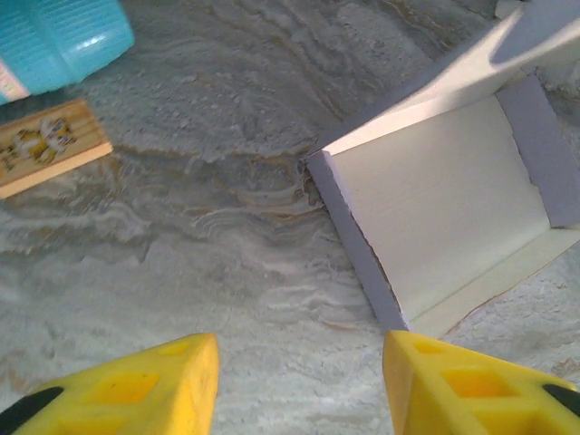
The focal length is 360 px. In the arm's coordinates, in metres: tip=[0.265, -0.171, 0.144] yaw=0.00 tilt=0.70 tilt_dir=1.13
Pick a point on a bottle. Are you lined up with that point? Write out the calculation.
Bottle: at (54, 41)
Spot straight below the gripper: (227, 313)
Error right in the image: about -0.092 m
Error up in the image: about 0.130 m
Image right, in the arm's axes = (cos(yaw), sin(yaw)) = (cos(0.00), sin(0.00)) = (1.000, 0.000)
Image up, in the arm's axes = (-sin(yaw), cos(yaw)) = (0.000, 1.000)
Move = error right * image right + error up * image up = -0.092 * (1.000, 0.000) + 0.130 * (0.000, 1.000) = (-0.092, 0.130) m
Goal = tip + move = (0.265, -0.171) + (-0.092, 0.130) = (0.173, -0.041) m
Length of the move = sqrt((-0.092)^2 + 0.130^2) = 0.159 m
Lined up (within 0.02 m)? 0.159 >= 0.02, so no
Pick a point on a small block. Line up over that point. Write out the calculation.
Small block: at (50, 145)
Spot straight below the gripper: (227, 313)
Error right in the image: about -0.096 m
Error up in the image: about 0.087 m
Image right, in the arm's axes = (cos(yaw), sin(yaw)) = (cos(0.00), sin(0.00)) = (1.000, 0.000)
Image up, in the arm's axes = (-sin(yaw), cos(yaw)) = (0.000, 1.000)
Move = error right * image right + error up * image up = -0.096 * (1.000, 0.000) + 0.087 * (0.000, 1.000) = (-0.096, 0.087) m
Goal = tip + move = (0.265, -0.171) + (-0.096, 0.087) = (0.169, -0.084) m
Length of the move = sqrt((-0.096)^2 + 0.087^2) = 0.130 m
Lined up before the move (within 0.02 m)? 0.130 >= 0.02, so no
